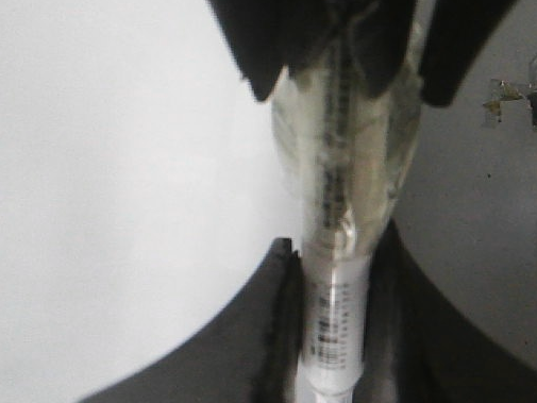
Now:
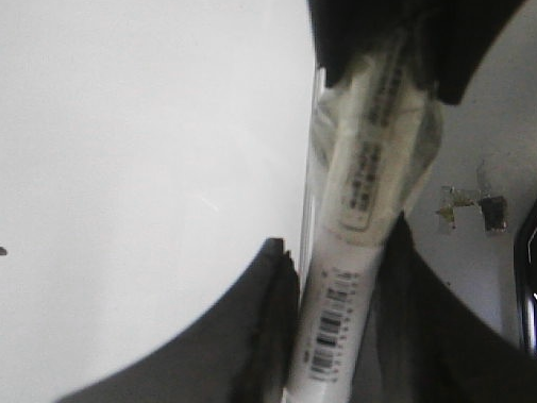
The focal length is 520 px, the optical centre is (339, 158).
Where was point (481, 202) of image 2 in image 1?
[530, 96]
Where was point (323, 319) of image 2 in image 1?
moved
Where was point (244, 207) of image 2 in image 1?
hidden
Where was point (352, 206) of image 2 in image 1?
moved
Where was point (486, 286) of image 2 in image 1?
[527, 179]
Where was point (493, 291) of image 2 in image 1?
[534, 185]
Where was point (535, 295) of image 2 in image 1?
out of view
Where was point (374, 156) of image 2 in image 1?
moved
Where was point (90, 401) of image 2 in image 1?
on the gripper
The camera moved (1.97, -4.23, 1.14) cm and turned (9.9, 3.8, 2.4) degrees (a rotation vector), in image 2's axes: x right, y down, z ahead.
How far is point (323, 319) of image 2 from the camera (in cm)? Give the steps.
Same point in image 1: it moved, so can't triangulate
Depth by eye ≈ 10.8 cm
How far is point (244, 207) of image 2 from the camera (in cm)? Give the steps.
Same point in image 1: hidden, so can't triangulate
Depth by eye ≈ 36.2 cm
